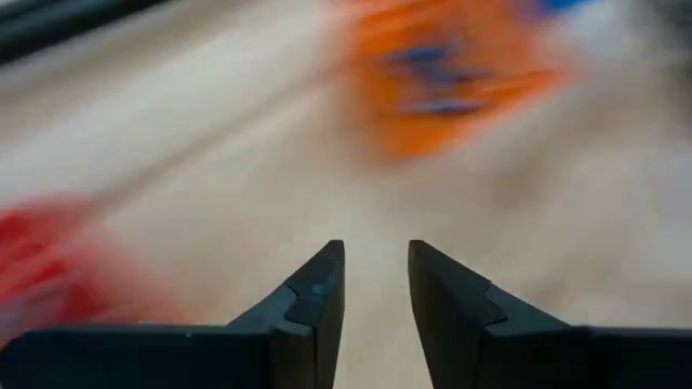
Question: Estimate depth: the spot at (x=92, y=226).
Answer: 18.5 centimetres

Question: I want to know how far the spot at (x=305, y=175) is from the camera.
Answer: 22.9 centimetres

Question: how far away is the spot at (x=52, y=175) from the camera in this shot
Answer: 18.3 centimetres

